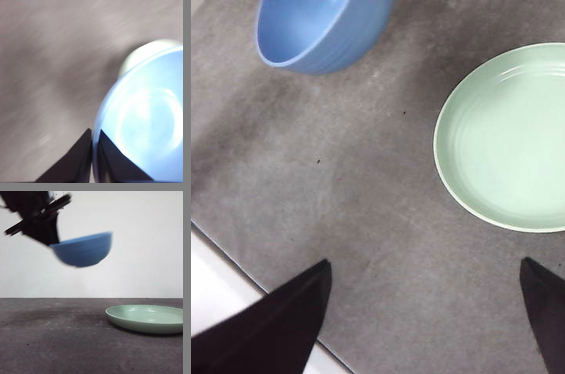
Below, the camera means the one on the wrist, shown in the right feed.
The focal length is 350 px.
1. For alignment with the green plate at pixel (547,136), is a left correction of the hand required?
No
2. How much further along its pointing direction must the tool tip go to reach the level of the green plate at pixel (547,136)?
9.2in
